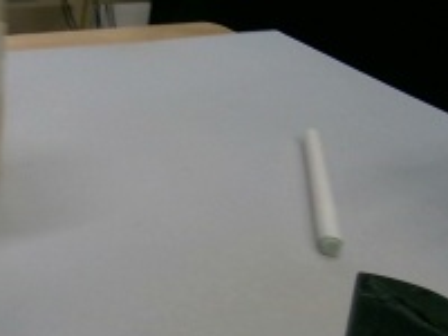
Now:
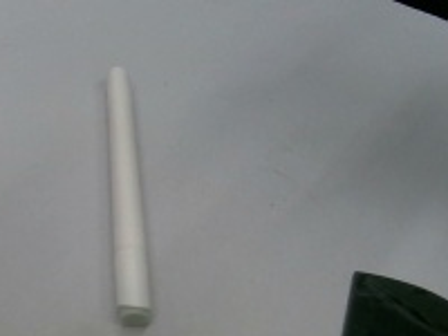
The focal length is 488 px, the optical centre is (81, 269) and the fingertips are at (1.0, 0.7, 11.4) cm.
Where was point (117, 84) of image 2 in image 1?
[313, 138]
